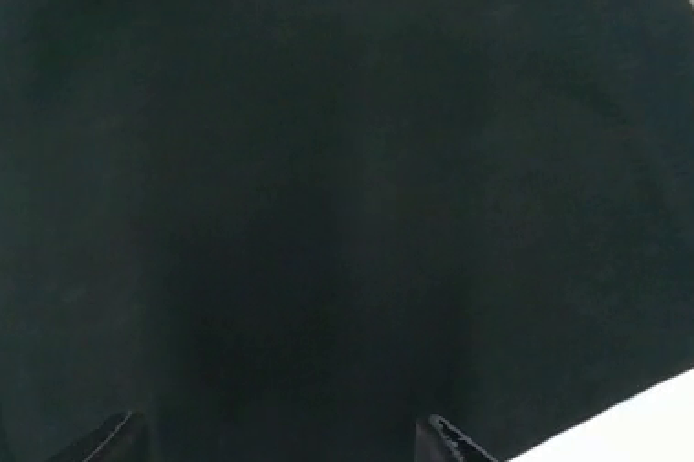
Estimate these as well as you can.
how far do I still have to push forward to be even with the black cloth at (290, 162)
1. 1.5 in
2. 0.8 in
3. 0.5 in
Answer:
1.
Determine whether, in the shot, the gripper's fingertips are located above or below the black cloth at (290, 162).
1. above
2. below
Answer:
2.
